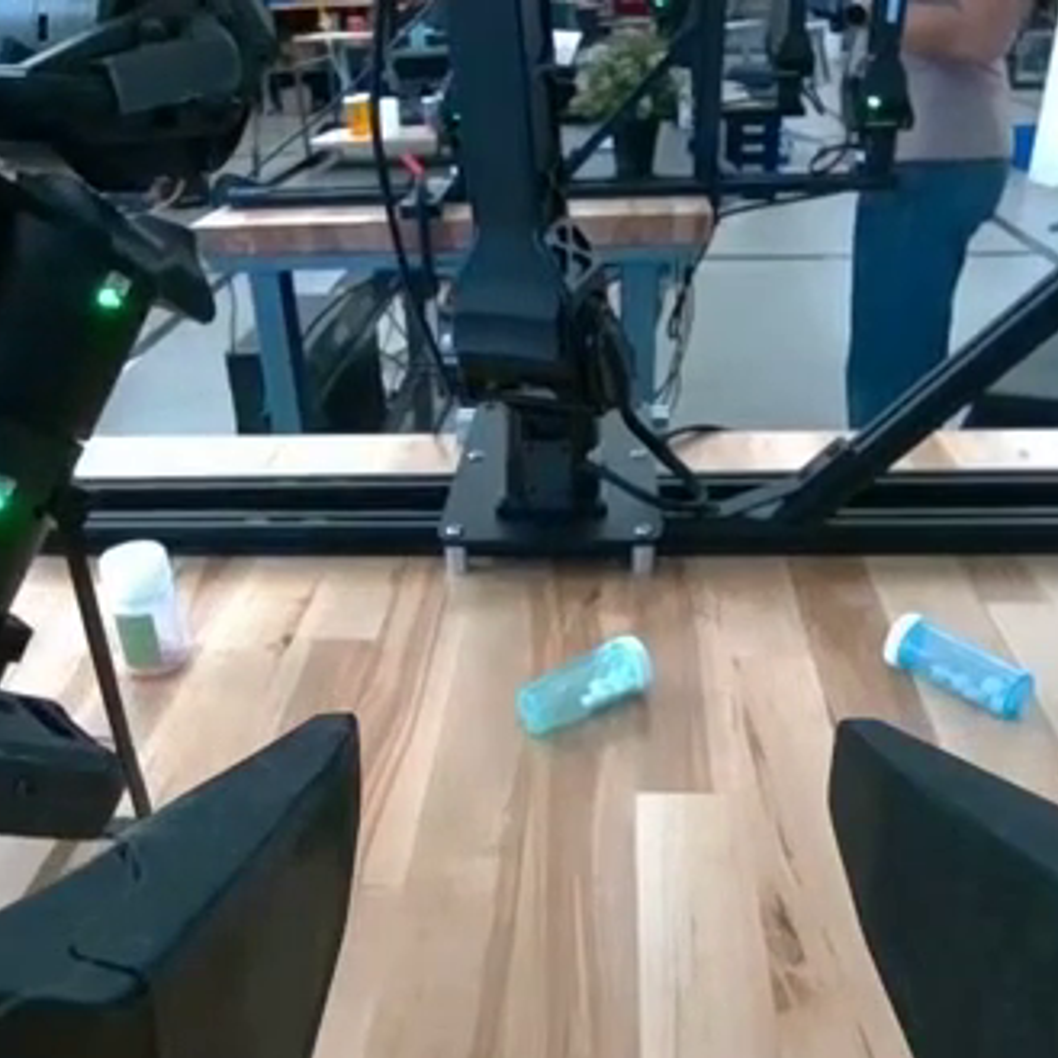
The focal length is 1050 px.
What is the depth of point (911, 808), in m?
0.09
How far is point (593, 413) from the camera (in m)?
0.58
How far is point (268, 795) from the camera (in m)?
0.08
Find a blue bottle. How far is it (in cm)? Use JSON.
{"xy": [924, 647], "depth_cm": 48.4}
